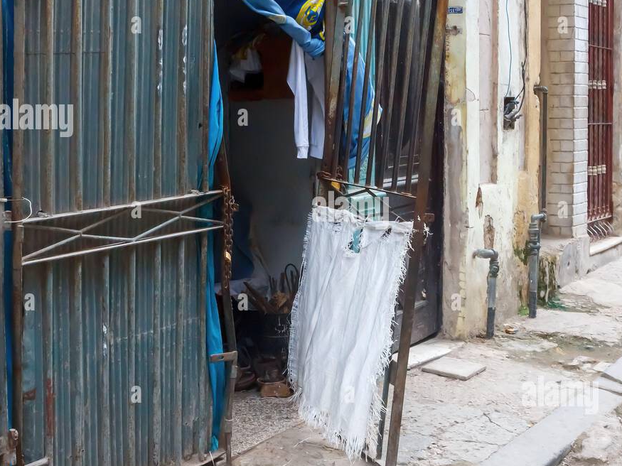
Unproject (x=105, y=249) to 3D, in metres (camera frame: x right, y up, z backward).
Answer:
(-0.92, -0.08, -4.23)

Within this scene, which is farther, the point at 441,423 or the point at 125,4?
the point at 441,423

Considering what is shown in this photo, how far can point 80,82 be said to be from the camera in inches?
160

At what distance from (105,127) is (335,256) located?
5.28 ft

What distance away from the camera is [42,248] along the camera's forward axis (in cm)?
399

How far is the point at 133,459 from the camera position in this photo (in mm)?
4516

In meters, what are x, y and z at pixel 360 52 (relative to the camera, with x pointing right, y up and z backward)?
(0.29, 1.05, -5.45)

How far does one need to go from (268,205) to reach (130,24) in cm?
255

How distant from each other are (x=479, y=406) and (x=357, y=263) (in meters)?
1.51

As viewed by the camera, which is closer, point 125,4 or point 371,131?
point 125,4

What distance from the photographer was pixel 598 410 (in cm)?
595

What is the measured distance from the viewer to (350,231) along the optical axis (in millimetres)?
5144

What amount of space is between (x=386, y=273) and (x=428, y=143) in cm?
74

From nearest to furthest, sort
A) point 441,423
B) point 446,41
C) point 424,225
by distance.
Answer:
point 424,225, point 441,423, point 446,41

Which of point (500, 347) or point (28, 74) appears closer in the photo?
point (28, 74)

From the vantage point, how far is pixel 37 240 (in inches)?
157

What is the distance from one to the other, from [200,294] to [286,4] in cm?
176

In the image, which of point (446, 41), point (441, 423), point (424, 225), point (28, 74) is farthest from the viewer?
point (446, 41)

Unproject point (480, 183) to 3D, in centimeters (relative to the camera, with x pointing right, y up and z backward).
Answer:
(139, 40, -761)

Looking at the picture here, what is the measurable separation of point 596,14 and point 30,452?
8.25 meters

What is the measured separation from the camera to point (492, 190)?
763 centimetres

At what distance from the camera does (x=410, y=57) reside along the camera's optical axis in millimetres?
4810

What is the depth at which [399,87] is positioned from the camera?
263 inches
